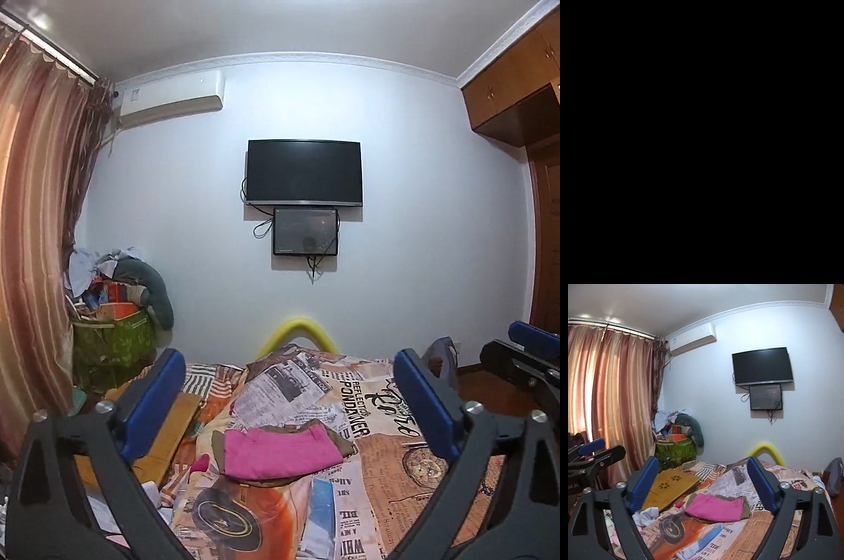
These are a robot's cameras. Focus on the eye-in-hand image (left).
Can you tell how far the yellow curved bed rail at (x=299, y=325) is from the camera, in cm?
about 168.3 cm
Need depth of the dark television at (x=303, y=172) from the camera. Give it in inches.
about 60.8 in
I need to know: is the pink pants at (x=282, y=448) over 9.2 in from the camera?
yes
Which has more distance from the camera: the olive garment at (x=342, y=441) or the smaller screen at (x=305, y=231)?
the smaller screen
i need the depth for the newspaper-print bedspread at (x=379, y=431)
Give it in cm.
about 54.5 cm
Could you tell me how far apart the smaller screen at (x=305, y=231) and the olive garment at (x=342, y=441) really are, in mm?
about 1247 mm
